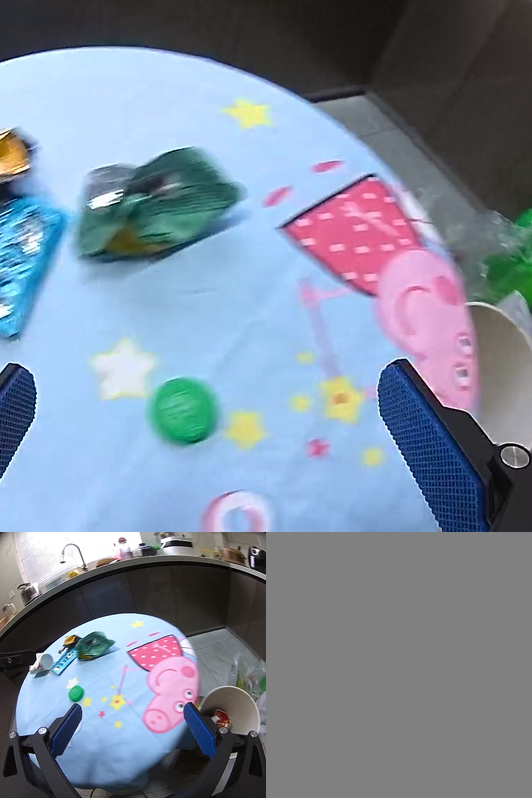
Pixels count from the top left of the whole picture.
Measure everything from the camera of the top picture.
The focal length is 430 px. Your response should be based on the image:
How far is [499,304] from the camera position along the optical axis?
886 mm

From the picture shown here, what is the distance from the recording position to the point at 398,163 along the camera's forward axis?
1.408m

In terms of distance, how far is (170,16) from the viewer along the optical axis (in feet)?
2.690

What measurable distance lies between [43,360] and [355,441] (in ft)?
0.638

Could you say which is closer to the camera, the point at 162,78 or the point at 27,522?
the point at 27,522

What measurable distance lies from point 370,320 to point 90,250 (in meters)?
0.199

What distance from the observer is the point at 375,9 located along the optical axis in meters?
1.188

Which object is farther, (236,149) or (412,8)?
(412,8)

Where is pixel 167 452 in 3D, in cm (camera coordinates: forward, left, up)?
(21.8, 5.2, -10.4)

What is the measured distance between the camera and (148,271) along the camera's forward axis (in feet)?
0.900

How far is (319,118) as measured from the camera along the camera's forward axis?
0.419 meters

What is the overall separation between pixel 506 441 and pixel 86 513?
1.612 ft

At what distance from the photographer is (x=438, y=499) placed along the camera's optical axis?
80mm

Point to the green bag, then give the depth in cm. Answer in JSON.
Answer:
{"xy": [150, 208], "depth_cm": 26.7}

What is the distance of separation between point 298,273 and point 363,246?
66mm

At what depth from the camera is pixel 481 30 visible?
1.089 m

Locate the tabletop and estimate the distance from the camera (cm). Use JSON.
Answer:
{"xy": [116, 516], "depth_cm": 18.9}

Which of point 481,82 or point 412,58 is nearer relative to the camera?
point 481,82

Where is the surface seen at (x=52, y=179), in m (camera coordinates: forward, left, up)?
(0.290, 0.159, 0.064)
